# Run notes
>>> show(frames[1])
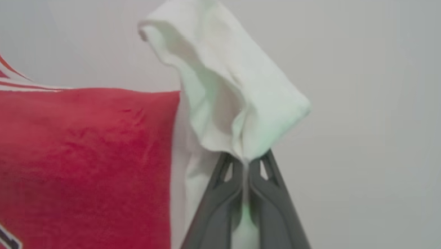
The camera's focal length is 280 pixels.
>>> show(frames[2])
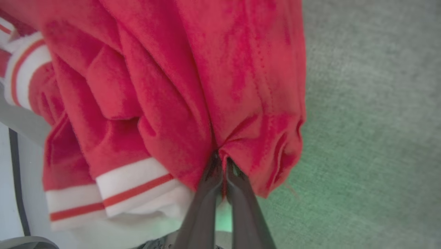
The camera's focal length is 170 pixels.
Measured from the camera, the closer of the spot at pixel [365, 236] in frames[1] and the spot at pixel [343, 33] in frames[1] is the spot at pixel [343, 33] in frames[1].
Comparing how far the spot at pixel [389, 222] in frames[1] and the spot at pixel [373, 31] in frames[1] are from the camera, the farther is the spot at pixel [389, 222] in frames[1].
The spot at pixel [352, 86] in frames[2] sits 0.07 meters from the camera.
